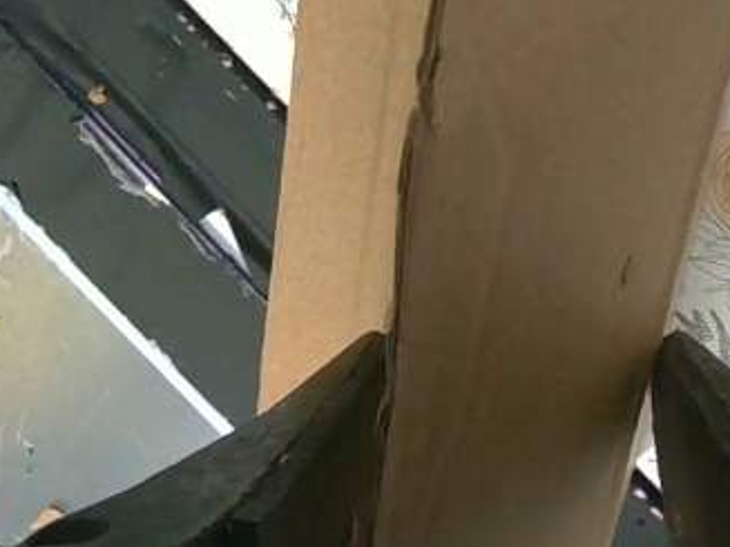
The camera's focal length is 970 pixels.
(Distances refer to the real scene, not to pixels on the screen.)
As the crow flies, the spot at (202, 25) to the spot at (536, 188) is 10 in.
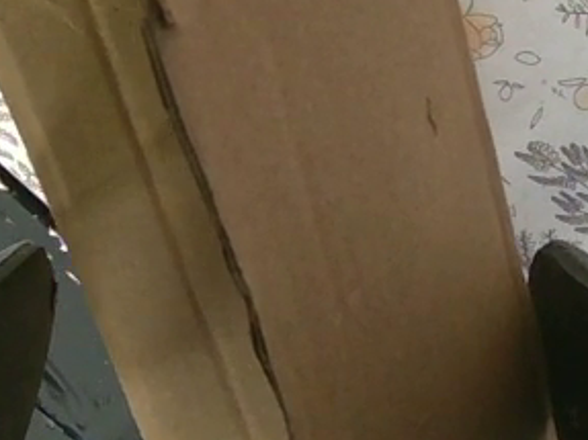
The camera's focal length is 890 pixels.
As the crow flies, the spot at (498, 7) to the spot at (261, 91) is 9 in.
